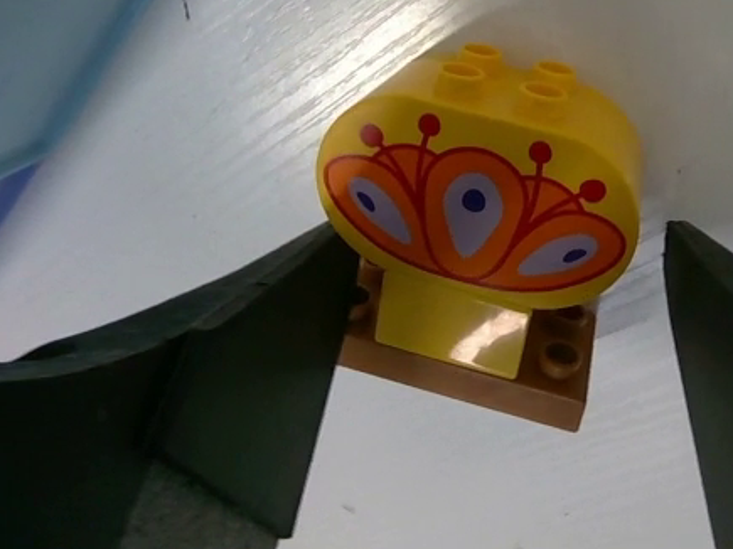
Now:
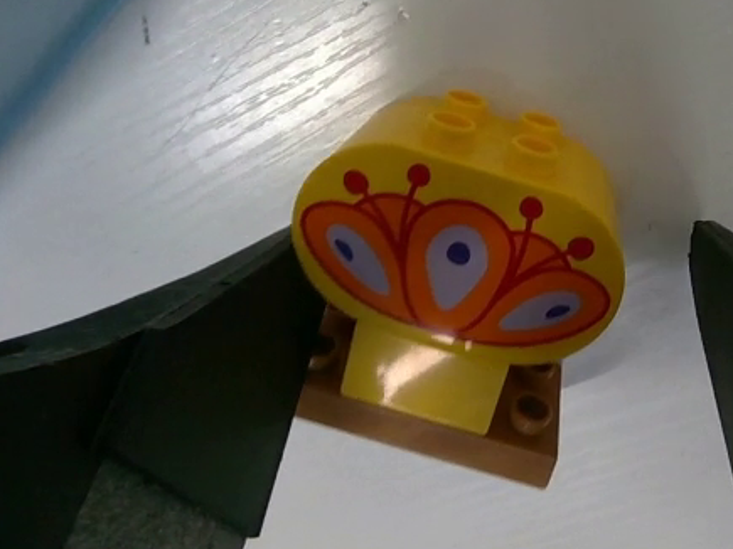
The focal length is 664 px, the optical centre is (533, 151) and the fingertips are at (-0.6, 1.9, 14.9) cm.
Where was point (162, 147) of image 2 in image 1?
[210, 116]
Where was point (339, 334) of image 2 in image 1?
[372, 285]
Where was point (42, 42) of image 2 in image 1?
[94, 22]
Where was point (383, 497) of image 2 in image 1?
[434, 439]
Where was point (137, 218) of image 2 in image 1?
[193, 184]
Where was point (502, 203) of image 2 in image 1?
[512, 149]
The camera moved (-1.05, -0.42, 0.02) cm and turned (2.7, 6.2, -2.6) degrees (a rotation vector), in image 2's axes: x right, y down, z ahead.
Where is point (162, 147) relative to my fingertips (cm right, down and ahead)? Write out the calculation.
Same point in image 1: (210, 116)
Lens distortion: small
Without the rotation = (210, 116) rotated by (-2.7, -6.2, 2.6) degrees = (118, 129)
Disparity in x = 118 − 162 = -44 px
Pixels from centre = 118 − 533 = -415 px
Depth = (focal length × move right − pixels from centre × move ahead) / disparity = (664 × (-1.05) − (-415) × 0.02) / (-44) = (-697.2 − (-8.3)) / (-44) = -688.9 / (-44) = 15.7 cm
Right of the camera = (x − centre x) × depth / focal length = (162 − 533) × 15.7 / 664 = -8.8 cm
Down from the camera = (y − centre y) × depth / focal length = (147 − 151) × 15.7 / 664 = -0.1 cm
From the fingertips = (right, down, depth) − fingertips = (-8.8, -0.1, 15.7) − (-0.6, 1.9, 14.9) = (-8.2, -2.0, 0.8) cm
Between the fingers? no
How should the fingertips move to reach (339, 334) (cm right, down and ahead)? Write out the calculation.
Same point in image 1: (372, 285)
Lens distortion: small
Without the rotation = (372, 285) rotated by (-2.7, -6.2, 2.6) degrees = (284, 314)
Disparity in x = 284 − 339 = -55 px
Pixels from centre = 284 − 533 = -249 px
Depth = (focal length × move right − pixels from centre × move ahead) / disparity = (664 × (-1.05) − (-249) × 0.02) / (-55) = (-697.2 − (-4.98)) / (-55) = -692.22 / (-55) = 12.6 cm
Right of the camera = (x − centre x) × depth / focal length = (339 − 533) × 12.6 / 664 = -3.7 cm
Down from the camera = (y − centre y) × depth / focal length = (334 − 151) × 12.6 / 664 = 3.5 cm
From the fingertips = (right, down, depth) − fingertips = (-3.7, 3.5, 12.6) − (-0.6, 1.9, 14.9) = (-3.1, 1.6, -2.3) cm
Between the fingers? maybe
